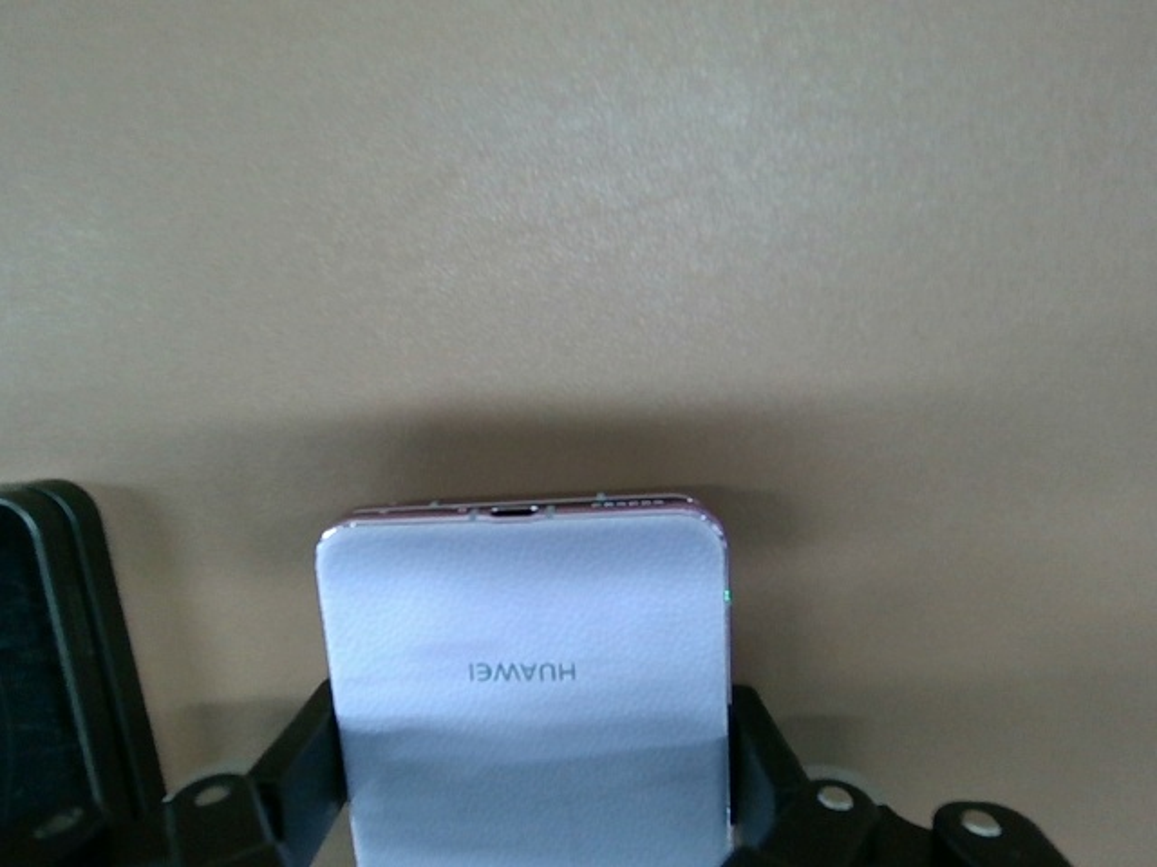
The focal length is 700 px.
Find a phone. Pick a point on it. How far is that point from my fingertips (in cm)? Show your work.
Where the fingertips would meet: at (540, 706), depth ≈ 16.4 cm
Phone: at (528, 649), depth ≈ 12.5 cm
Ahead = object depth − fingertip depth = 12.5 − 16.4 = -3.9 cm
Right of the fingertips ≈ 0.0 cm
Down from the fingertips ≈ -2.5 cm
Straight-line distance = √(ahead² + right² + down²) = √((-3.9)² + 0.0² + (-2.5)²) = 4.6 cm
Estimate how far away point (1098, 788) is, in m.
0.141
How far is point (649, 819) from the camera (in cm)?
13.0
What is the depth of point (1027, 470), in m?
0.131
